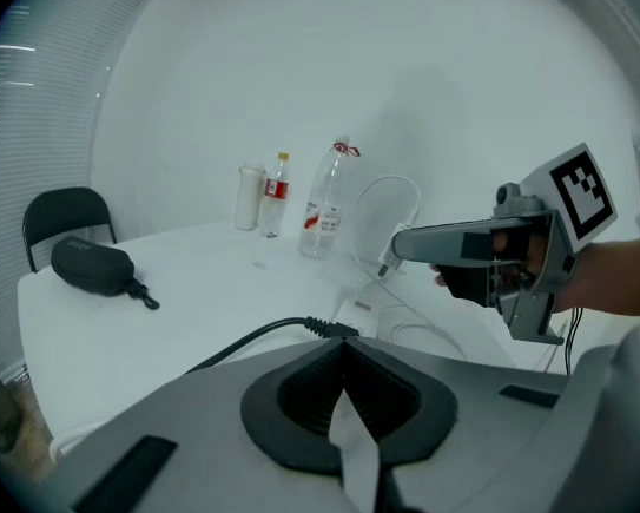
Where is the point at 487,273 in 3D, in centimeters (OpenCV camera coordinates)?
(17.4, 1.9, 13.9)

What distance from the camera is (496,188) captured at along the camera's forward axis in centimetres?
35.3

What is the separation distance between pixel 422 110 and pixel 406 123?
0.218 ft

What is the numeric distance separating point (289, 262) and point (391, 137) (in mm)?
429

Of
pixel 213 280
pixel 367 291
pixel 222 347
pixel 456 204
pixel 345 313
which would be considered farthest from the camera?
pixel 456 204

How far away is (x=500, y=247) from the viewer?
9.4 centimetres

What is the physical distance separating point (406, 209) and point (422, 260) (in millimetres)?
385

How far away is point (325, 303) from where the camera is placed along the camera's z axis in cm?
29.4

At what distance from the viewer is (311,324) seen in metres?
0.164

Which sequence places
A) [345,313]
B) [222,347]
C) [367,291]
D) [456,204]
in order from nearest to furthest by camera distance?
[222,347] < [345,313] < [367,291] < [456,204]

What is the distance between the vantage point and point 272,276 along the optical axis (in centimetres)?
33.5

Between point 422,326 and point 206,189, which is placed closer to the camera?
point 422,326

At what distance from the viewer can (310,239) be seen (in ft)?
1.445

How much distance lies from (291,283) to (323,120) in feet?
1.485

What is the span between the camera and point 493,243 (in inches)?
3.78

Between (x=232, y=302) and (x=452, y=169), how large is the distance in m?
0.593

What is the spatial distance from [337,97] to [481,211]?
1.770 feet

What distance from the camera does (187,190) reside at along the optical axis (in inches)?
23.92

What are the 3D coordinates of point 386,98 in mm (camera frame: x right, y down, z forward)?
(172, -442, 371)

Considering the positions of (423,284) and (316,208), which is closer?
(316,208)

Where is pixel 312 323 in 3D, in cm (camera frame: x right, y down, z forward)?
(-0.7, 6.4, 16.4)

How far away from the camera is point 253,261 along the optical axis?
14.66 inches

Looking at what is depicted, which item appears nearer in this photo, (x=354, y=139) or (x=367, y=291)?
(x=367, y=291)
